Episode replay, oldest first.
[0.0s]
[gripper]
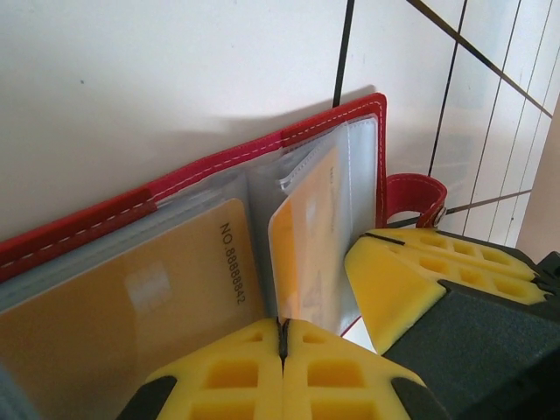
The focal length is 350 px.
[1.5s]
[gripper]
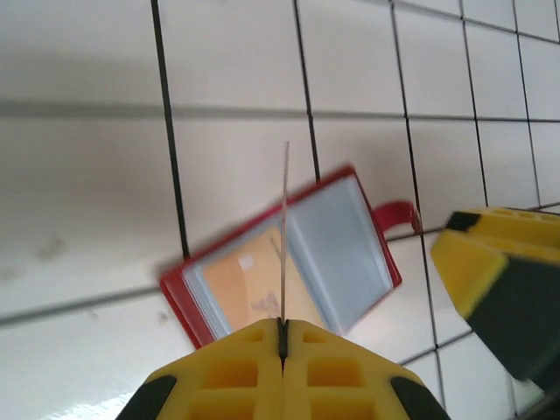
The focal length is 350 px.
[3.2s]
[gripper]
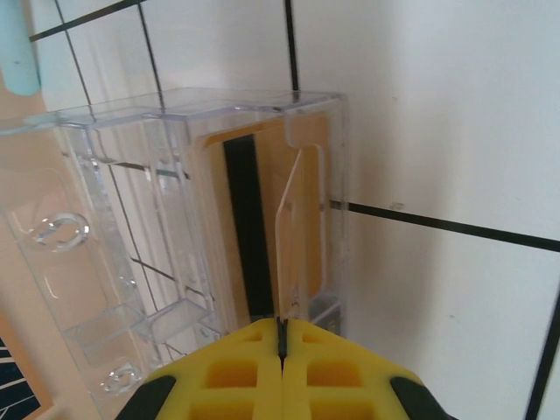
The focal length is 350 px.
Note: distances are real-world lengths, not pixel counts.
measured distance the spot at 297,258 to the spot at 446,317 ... 6.5 cm
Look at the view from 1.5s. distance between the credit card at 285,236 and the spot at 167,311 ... 8.3 cm
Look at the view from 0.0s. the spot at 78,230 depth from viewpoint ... 6.6 cm
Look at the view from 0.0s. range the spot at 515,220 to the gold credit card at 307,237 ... 46.5 cm
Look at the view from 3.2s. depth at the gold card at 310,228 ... 14.2 cm
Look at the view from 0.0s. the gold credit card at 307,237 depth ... 10.1 cm
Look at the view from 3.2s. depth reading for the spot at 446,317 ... 14.1 cm
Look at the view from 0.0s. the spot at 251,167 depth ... 9.5 cm
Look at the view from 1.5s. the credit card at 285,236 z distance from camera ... 22.2 cm
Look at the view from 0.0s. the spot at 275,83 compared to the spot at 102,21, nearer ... The spot at 102,21
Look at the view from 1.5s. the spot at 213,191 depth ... 21.1 cm
